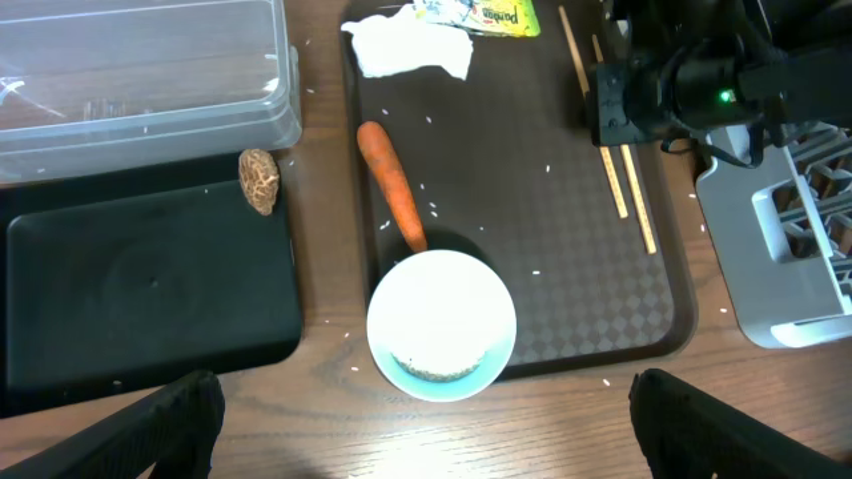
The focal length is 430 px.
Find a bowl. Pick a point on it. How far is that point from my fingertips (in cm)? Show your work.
Where the fingertips would meet: at (424, 393), depth ≈ 9.5 cm
Bowl: at (442, 286), depth ≈ 37.6 cm
Forward = object depth − fingertip depth = 37.6 − 9.5 = 28.1 cm
Right of the fingertips ≈ 1.3 cm
Down from the fingertips ≈ 0.7 cm
Straight-line distance = √(forward² + right² + down²) = √(28.1² + 1.3² + 0.7²) = 28.1 cm
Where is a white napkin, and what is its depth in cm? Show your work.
Location: (401, 44)
Opposite edges: (353, 39), (471, 42)
Span in pixels = √((471 − 353)² + (42 − 39)²) = 118 px
Real span ≈ 12.0 cm
Distance = focal length × real span ÷ span in pixels = 430 × 12.0 ÷ 118 = 43.7 cm
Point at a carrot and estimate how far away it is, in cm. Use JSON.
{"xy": [374, 141], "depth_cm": 39.9}
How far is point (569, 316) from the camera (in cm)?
39.8
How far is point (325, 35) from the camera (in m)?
0.451
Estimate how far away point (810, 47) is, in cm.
21.0
